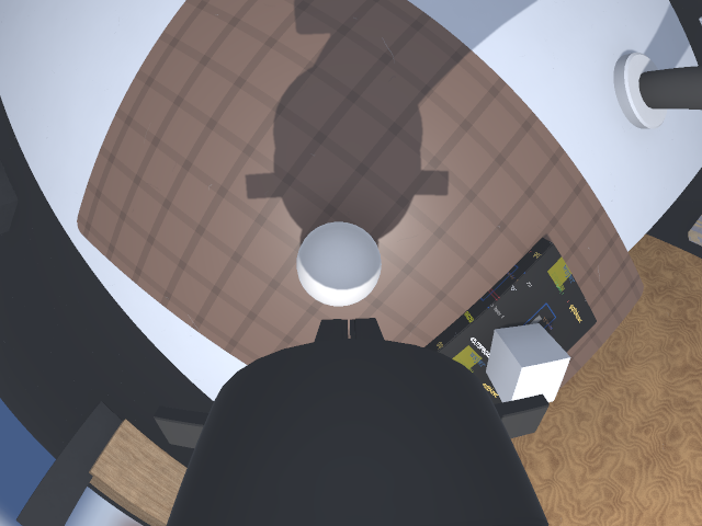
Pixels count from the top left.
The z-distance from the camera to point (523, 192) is 256 millimeters.
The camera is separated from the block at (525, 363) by 226 millimeters.
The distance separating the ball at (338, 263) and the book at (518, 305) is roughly 187 millimeters.
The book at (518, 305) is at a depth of 272 millimeters.
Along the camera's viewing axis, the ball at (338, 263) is 211 millimeters out.
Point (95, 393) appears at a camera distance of 1399 millimeters.
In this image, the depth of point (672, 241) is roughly 1045 millimeters.
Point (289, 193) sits 259 millimeters from the camera.
